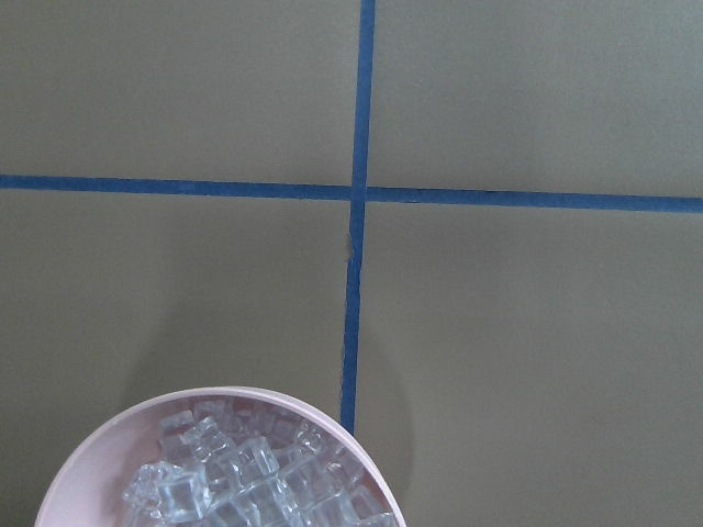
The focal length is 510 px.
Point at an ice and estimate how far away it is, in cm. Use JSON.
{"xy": [183, 493], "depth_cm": 29.2}
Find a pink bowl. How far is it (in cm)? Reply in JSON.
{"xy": [81, 499], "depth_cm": 28.9}
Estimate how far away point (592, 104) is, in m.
0.347
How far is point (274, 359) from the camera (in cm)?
35.7
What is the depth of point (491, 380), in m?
0.348
